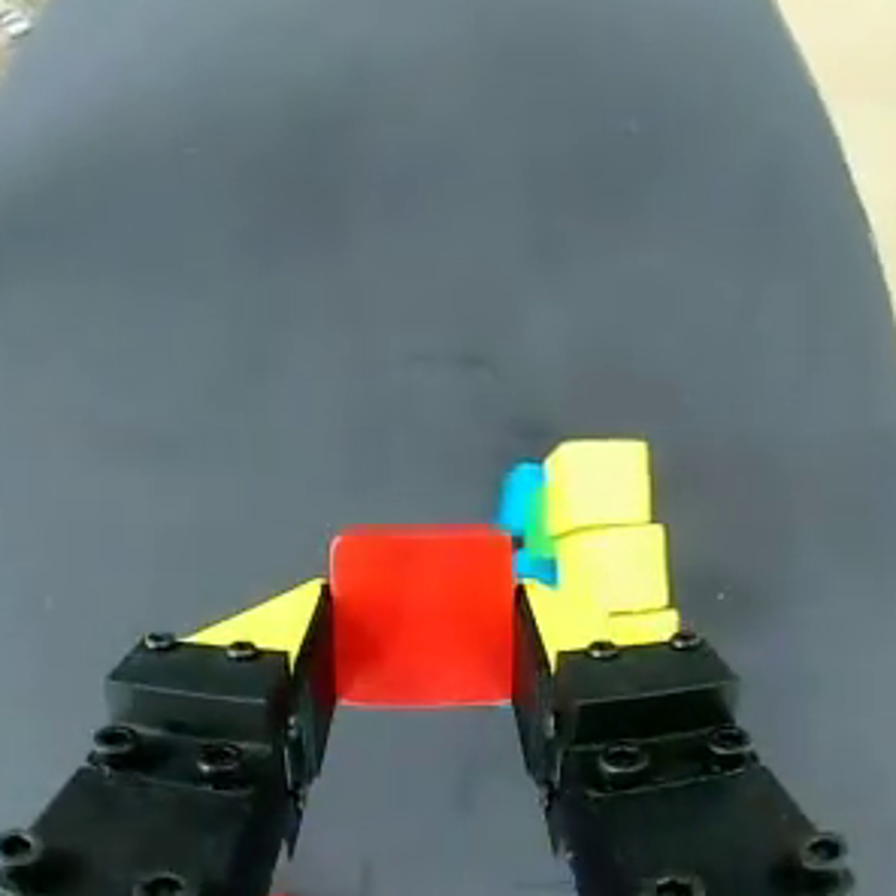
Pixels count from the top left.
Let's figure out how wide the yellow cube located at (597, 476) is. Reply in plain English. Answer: In reality, the yellow cube located at (597, 476) is 3.7 centimeters wide.
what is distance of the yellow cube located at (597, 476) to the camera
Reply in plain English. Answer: In camera coordinates, the yellow cube located at (597, 476) has a depth of 21.7 centimeters.
